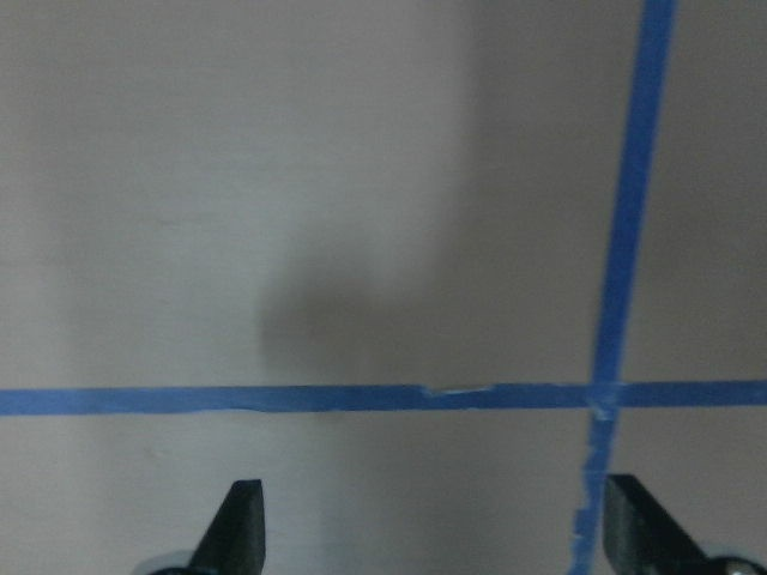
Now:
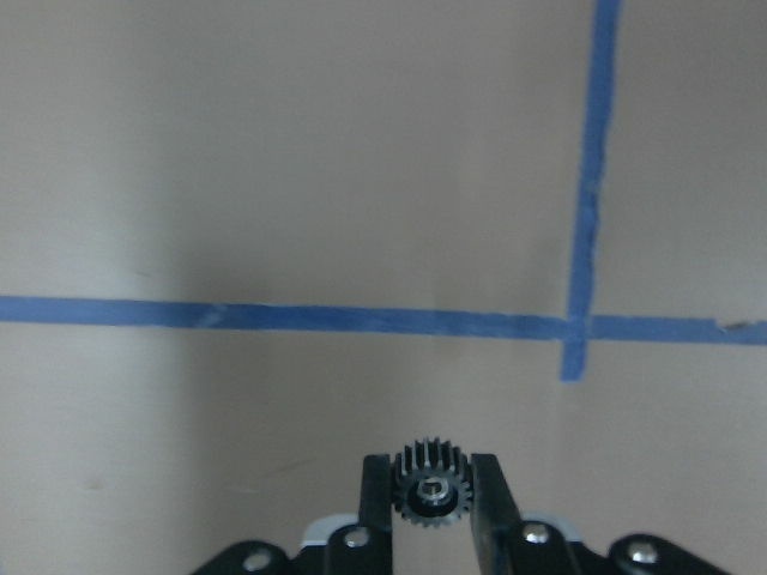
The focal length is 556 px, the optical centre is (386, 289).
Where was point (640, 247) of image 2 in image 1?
out of view
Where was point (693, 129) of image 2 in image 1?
out of view
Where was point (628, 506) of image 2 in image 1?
out of view
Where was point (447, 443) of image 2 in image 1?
moved
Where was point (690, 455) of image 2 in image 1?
out of view
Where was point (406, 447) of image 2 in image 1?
moved
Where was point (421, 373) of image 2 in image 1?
out of view
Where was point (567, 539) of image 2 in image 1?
on the gripper
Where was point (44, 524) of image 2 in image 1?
out of view
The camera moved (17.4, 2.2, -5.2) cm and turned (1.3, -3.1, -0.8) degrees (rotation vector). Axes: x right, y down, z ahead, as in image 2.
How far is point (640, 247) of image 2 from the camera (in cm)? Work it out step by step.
In image 1: out of view, so can't triangulate
Depth ≈ 22.9 cm
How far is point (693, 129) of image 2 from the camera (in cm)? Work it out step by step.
In image 1: out of view, so can't triangulate
Depth ≈ 21.7 cm
